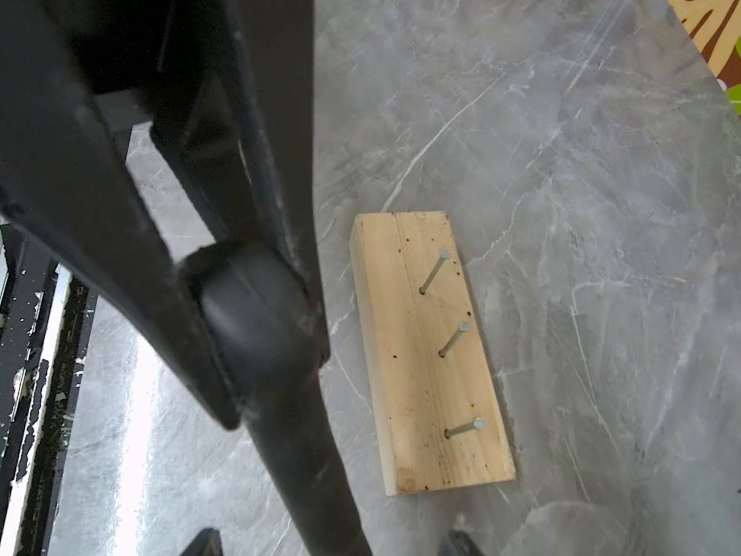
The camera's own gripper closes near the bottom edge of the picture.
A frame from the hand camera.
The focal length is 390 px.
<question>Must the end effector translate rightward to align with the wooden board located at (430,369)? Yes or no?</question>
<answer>Yes</answer>
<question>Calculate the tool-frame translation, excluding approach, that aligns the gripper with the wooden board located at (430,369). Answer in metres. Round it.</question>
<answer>right 0.07; down 0.06</answer>
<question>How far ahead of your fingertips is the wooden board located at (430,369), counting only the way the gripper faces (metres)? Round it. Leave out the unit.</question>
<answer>0.17</answer>
